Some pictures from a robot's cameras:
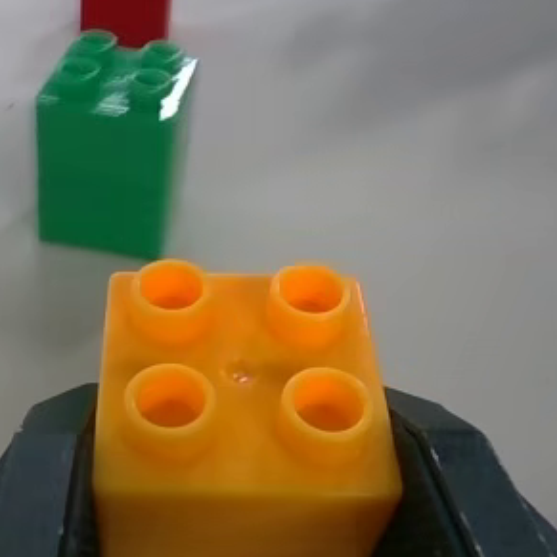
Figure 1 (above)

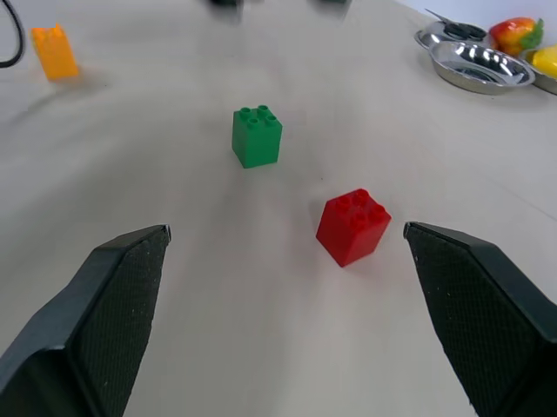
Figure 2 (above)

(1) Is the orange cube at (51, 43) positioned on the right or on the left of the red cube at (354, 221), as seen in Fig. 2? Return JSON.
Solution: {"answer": "left"}
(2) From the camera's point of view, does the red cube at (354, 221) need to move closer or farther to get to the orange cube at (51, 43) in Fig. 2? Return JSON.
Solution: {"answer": "farther"}
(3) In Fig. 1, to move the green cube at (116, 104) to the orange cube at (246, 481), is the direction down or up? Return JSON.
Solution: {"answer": "down"}
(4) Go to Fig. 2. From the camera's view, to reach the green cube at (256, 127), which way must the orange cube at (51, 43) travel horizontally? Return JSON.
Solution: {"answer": "right"}
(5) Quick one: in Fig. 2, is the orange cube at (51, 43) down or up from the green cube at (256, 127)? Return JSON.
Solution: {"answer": "up"}
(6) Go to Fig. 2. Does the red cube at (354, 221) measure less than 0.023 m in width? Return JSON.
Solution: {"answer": false}
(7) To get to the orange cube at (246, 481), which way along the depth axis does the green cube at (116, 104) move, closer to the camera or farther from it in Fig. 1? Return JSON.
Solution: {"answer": "closer"}
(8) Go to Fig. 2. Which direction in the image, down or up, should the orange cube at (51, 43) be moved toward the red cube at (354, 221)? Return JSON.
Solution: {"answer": "down"}
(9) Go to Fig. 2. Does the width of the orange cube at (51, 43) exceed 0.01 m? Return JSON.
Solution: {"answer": true}
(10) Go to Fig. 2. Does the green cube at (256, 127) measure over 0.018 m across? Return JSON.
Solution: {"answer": true}
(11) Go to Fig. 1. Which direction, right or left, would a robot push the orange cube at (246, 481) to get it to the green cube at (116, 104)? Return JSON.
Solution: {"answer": "left"}
